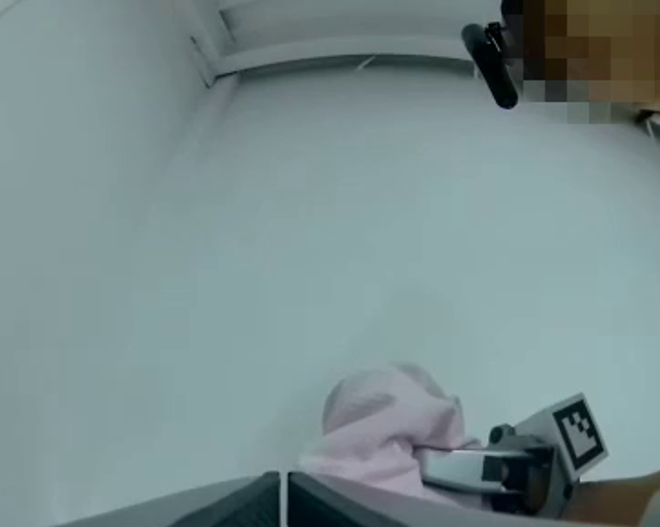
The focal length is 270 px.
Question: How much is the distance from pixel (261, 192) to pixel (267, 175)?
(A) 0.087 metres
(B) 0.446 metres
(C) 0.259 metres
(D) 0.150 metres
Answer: (A)

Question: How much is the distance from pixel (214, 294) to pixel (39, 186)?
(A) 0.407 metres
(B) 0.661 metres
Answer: (B)

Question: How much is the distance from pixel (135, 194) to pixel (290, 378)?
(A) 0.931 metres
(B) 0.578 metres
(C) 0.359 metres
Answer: (A)

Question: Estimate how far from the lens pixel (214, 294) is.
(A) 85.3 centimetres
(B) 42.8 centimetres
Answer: (A)

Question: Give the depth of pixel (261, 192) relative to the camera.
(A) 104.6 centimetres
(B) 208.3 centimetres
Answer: (A)

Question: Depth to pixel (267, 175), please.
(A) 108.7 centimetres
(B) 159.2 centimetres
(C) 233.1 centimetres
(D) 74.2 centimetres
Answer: (A)

